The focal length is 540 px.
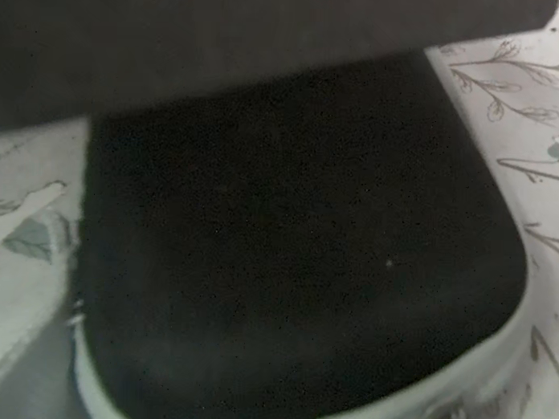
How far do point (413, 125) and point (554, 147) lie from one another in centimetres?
5.8

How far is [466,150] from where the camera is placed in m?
0.11

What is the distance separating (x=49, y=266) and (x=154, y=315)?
69 millimetres

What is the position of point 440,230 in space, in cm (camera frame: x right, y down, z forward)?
(3.0, 0.4, 9.6)

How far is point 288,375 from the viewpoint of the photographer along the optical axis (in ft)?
0.28

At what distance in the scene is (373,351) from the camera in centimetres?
8.6

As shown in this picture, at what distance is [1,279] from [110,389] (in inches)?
2.83

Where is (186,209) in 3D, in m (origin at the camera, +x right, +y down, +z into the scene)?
(-0.015, -0.001, 0.105)

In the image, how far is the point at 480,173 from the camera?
0.10m

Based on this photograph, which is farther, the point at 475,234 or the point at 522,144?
the point at 522,144

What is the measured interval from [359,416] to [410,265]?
2.4 centimetres

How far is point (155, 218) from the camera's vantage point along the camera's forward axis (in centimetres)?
10.4

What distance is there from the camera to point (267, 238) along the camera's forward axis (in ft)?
0.32

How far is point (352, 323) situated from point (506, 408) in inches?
1.69

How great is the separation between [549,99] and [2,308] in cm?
15.2

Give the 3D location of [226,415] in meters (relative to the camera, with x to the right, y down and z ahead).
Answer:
(-0.006, 0.028, 0.087)

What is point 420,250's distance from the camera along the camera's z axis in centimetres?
9.4

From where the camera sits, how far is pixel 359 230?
0.319 ft

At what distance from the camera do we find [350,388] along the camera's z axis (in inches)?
3.38
